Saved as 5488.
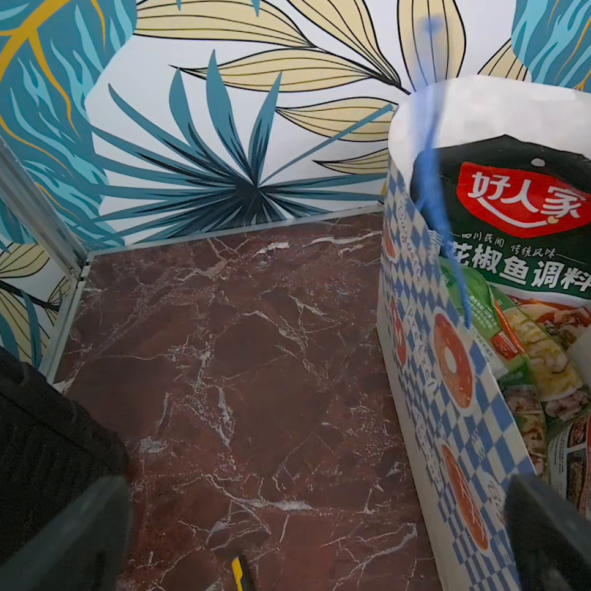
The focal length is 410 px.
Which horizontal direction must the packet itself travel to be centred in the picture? left
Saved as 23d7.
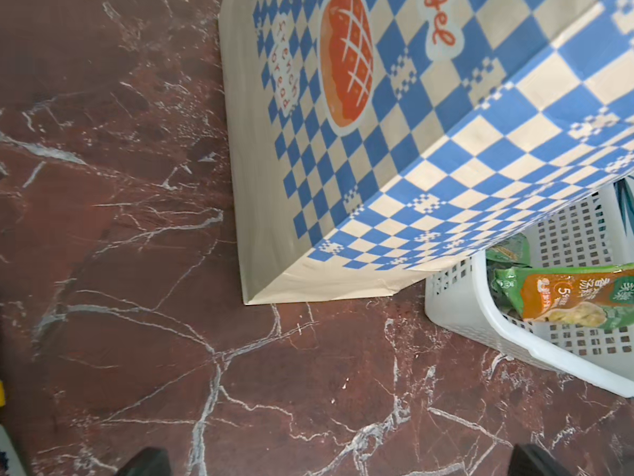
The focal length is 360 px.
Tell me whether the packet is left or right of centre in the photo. right
